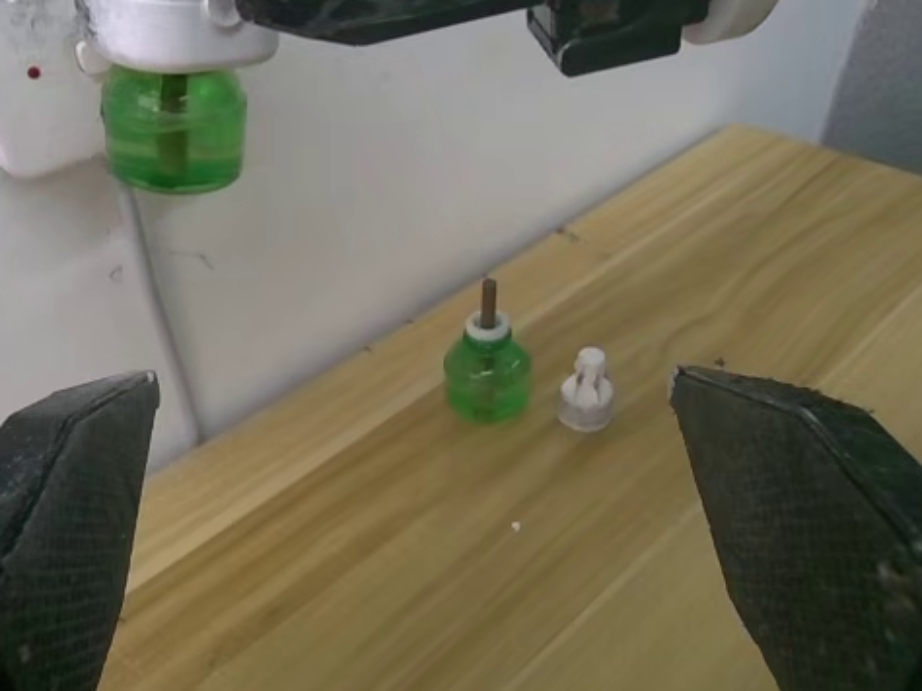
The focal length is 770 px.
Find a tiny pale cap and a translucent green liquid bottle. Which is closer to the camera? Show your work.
Tiny pale cap: pixel (586, 398), depth ≈ 36.5 cm
Translucent green liquid bottle: pixel (174, 123), depth ≈ 20.7 cm
Compare the depths: 20.7 < 36.5
Answer: translucent green liquid bottle
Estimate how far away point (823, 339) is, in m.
0.410
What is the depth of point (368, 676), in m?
0.294
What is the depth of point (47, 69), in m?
0.264
